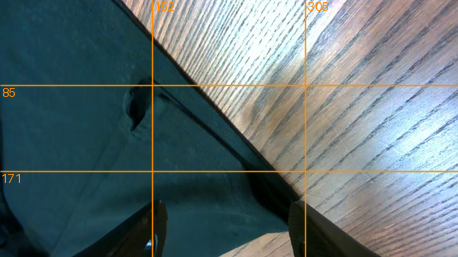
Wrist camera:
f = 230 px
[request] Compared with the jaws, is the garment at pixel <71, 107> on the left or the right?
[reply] left
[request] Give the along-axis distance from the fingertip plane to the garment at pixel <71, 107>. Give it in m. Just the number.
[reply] 0.126
